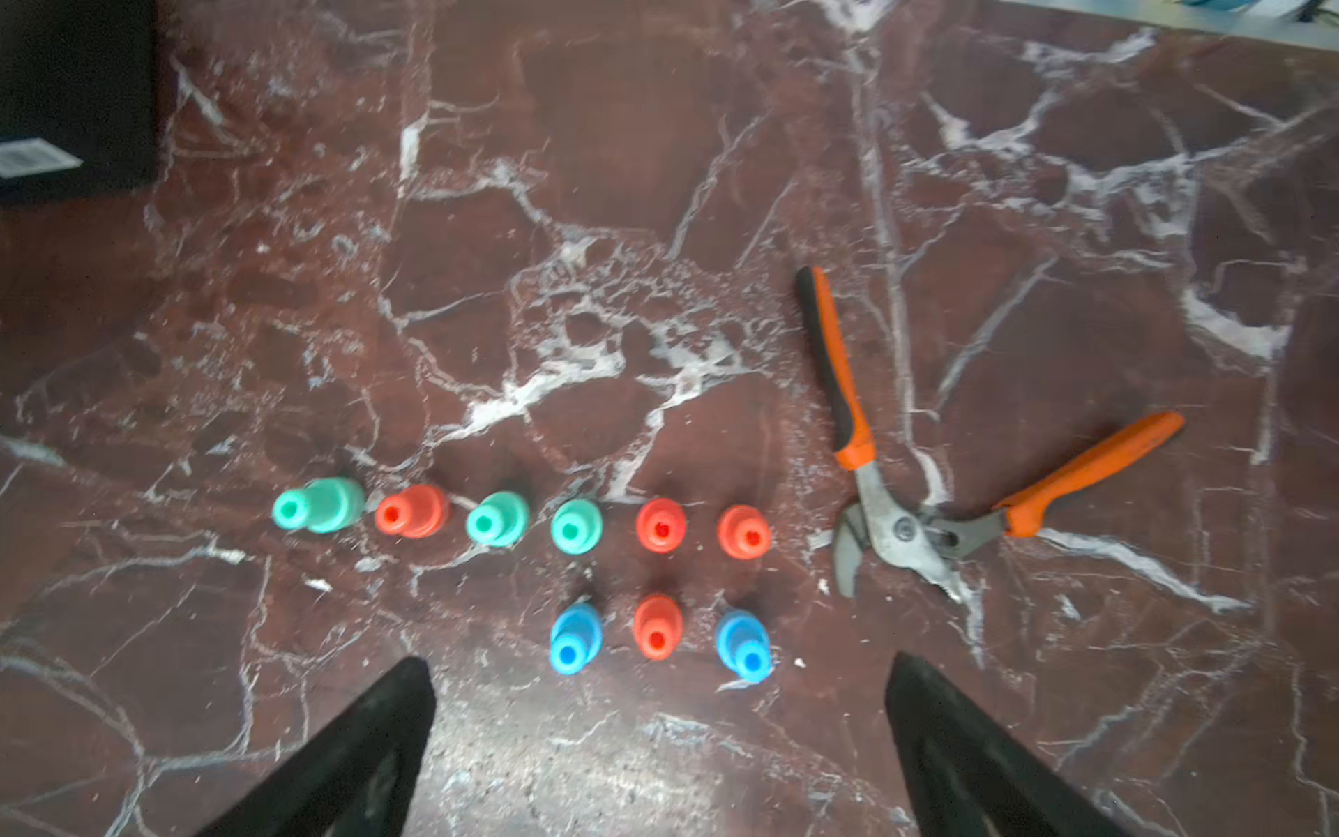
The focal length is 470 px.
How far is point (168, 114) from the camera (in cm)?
29.2
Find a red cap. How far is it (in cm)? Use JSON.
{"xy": [411, 513], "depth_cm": 22.8}
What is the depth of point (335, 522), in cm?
24.3
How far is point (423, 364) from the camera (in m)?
0.274
